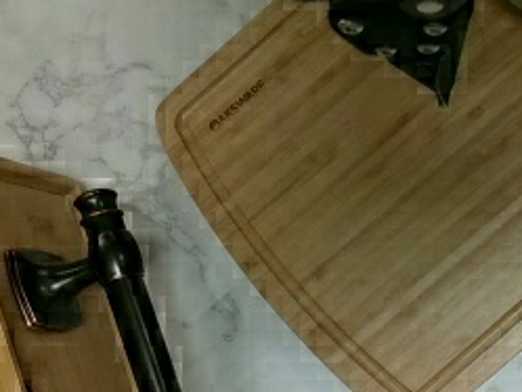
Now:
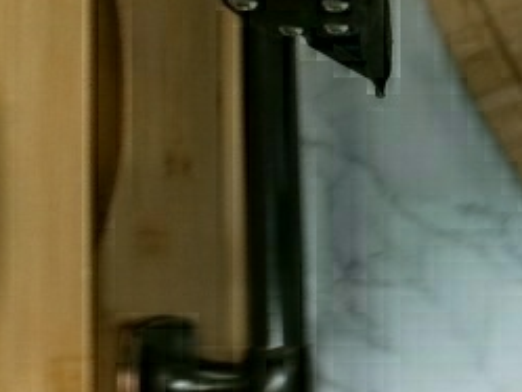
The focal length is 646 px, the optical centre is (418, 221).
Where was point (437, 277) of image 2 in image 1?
out of view
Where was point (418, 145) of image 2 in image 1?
out of view
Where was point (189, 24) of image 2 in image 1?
out of view
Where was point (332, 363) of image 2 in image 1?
out of view
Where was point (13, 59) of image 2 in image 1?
out of view
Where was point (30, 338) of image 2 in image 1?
out of view
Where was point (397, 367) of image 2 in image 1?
out of view
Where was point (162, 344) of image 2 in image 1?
out of view
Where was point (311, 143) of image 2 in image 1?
out of view
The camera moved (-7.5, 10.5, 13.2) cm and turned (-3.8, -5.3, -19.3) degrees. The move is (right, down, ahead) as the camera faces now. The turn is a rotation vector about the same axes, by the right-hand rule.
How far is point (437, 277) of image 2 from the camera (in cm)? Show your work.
In image 1: out of view, so can't triangulate
Depth ~ 32.3 cm
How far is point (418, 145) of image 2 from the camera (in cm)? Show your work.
In image 1: out of view, so can't triangulate
Depth ~ 33.0 cm
